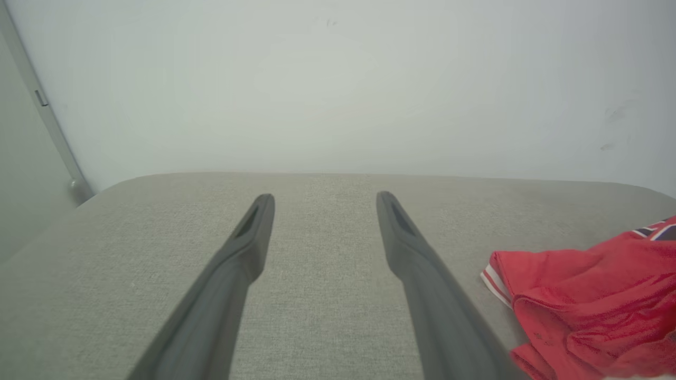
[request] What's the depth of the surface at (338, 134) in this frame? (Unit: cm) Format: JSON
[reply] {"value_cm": 63.2}
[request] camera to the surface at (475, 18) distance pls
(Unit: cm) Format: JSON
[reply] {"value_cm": 51.9}
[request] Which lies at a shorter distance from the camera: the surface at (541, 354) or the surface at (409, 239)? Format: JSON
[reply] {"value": "surface at (409, 239)"}
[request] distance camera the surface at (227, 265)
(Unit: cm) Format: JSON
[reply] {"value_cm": 7.4}
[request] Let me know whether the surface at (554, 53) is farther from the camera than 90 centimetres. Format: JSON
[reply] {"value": false}
